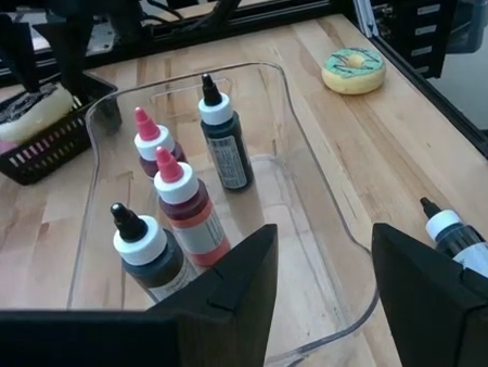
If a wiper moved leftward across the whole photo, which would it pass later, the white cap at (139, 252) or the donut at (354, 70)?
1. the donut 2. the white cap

2. the white cap

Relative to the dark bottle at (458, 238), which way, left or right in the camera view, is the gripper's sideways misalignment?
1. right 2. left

2. left

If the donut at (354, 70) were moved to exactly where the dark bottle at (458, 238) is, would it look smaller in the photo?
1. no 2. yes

1. no

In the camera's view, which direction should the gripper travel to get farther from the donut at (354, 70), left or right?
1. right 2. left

2. left

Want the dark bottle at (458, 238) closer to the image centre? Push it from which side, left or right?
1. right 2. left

1. right

